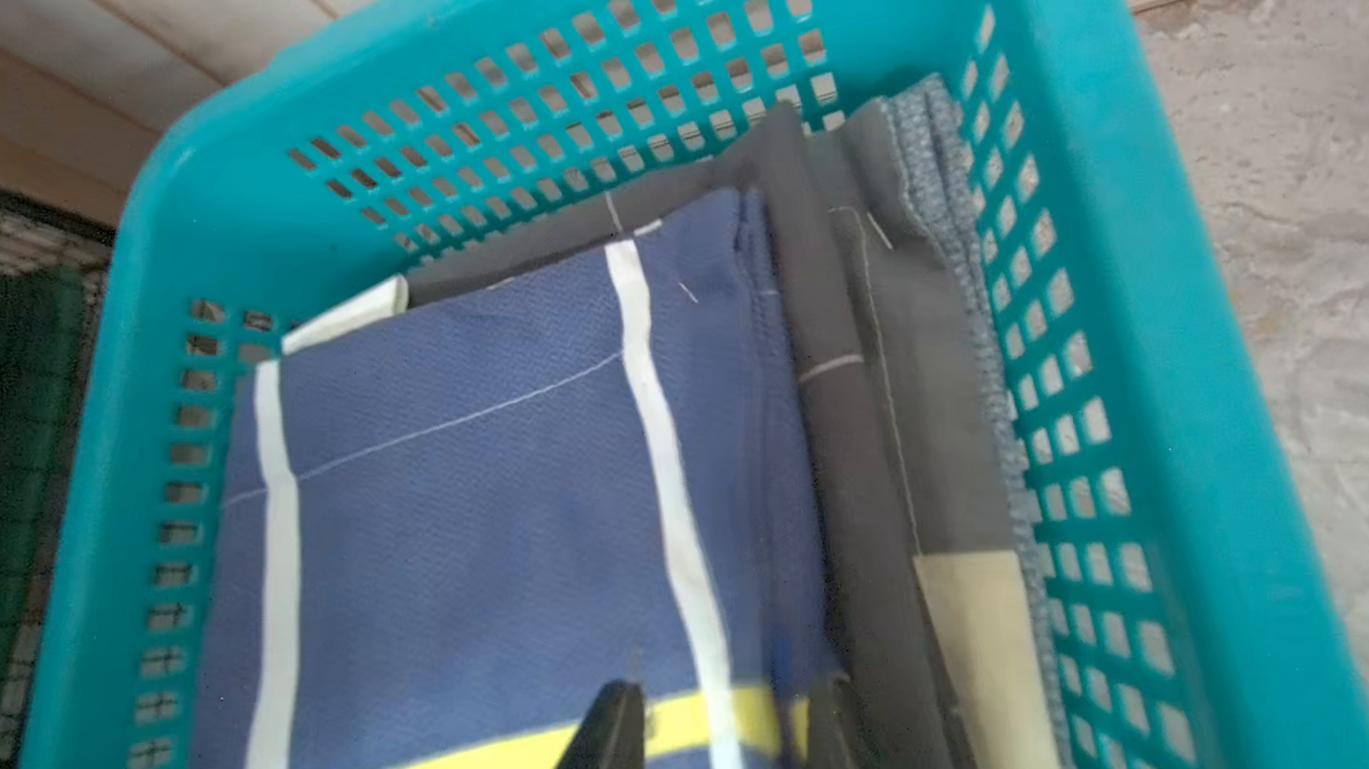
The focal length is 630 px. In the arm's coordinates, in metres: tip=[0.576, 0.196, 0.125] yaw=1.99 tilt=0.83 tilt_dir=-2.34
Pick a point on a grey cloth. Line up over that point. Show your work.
Grey cloth: at (875, 314)
Where the gripper would land: (804, 682)
Error right in the picture: about 0.016 m
Error up in the picture: about 0.072 m
Picture right, in the arm's axes = (cos(yaw), sin(yaw)) = (cos(1.99), sin(1.99)) = (-0.407, 0.913)
Picture up, in the arm's axes = (-sin(yaw), cos(yaw)) = (-0.913, -0.407)
Move = error right * picture right + error up * picture up = 0.016 * (-0.407, 0.913) + 0.072 * (-0.913, -0.407) = (-0.072, -0.015) m
New position = tip + move = (0.576, 0.196) + (-0.072, -0.015) = (0.504, 0.181) m
Length of the move = sqrt((-0.072)^2 + (-0.015)^2) = 0.074 m
Lined up to begin with (within 0.02 m)? 0.074 >= 0.02, so no
